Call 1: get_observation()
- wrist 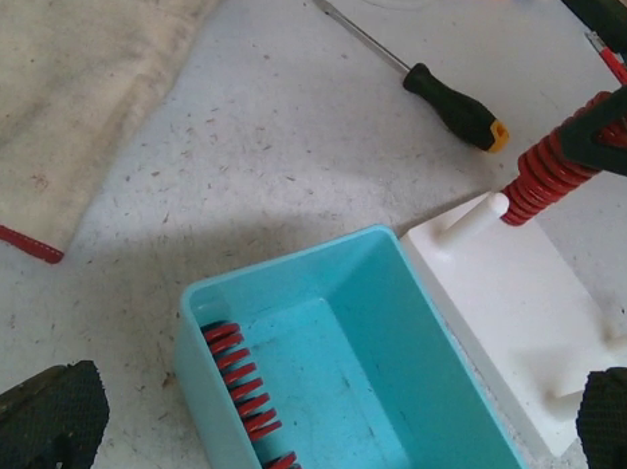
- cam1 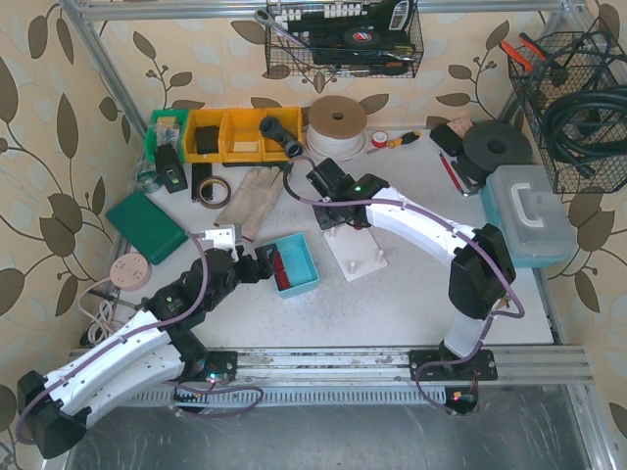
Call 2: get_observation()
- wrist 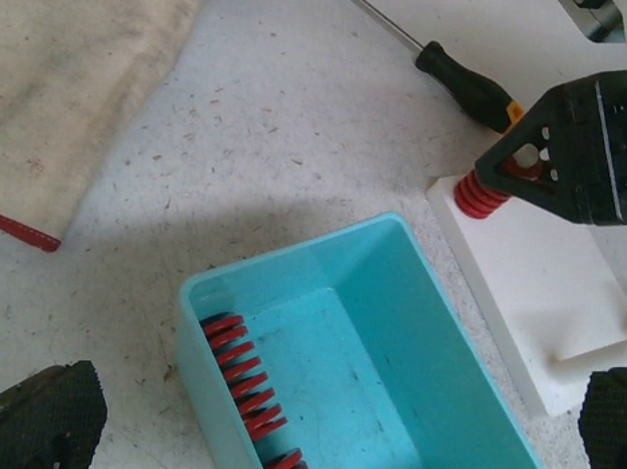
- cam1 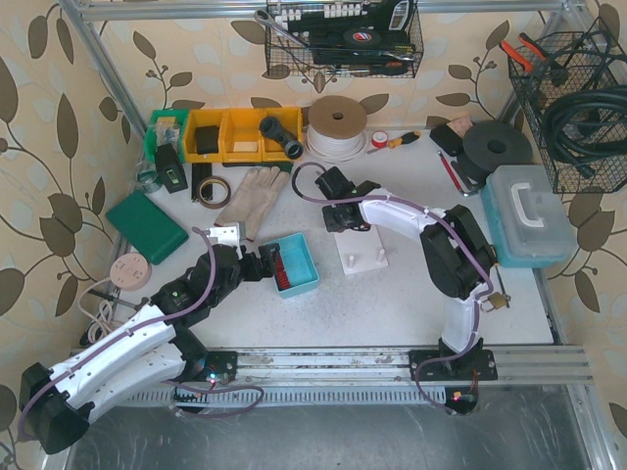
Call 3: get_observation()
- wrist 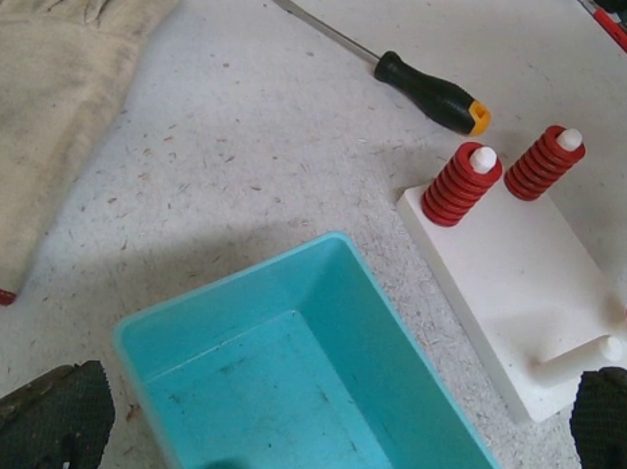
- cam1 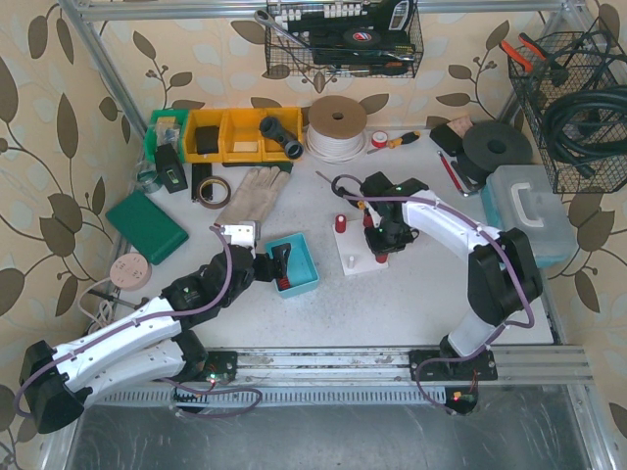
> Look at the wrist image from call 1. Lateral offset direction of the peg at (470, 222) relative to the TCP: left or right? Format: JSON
{"estimate": "right"}
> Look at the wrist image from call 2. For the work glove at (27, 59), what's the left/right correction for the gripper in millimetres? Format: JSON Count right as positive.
{"right_mm": -164}
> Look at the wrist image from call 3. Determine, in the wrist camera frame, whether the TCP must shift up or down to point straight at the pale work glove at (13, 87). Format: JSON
{"estimate": "up"}
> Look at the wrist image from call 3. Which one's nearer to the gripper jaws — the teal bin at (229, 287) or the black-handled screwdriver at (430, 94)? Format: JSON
{"estimate": "teal bin"}
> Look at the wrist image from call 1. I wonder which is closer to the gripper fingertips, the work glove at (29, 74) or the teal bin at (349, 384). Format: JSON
{"estimate": "teal bin"}
